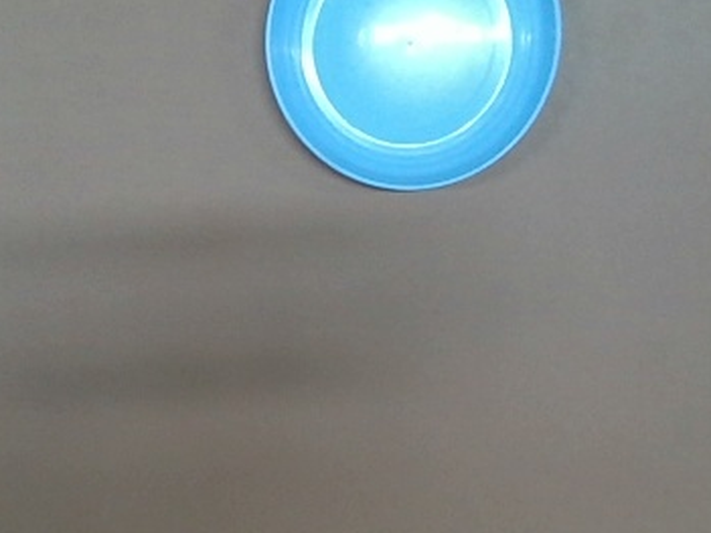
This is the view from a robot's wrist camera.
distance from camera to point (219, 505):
0.636 meters.
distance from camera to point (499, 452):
0.621 meters.
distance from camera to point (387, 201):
0.585 meters.
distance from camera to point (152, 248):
0.595 meters.
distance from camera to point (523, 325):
0.600 meters.
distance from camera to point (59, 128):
0.579 meters.
